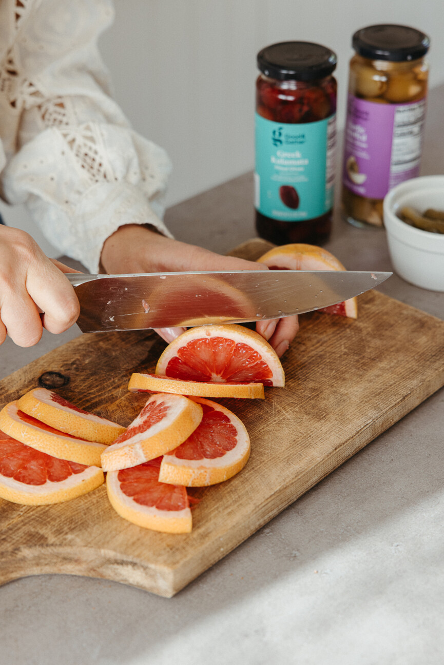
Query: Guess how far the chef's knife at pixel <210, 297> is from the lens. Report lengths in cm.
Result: 67 centimeters
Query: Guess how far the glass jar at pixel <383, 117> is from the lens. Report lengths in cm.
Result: 78 centimeters
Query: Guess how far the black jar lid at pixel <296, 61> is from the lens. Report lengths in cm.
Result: 74 centimeters
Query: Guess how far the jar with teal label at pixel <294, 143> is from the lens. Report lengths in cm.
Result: 76 centimeters
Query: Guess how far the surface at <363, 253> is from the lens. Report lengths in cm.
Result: 83 centimeters
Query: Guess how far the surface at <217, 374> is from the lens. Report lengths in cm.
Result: 67 centimeters
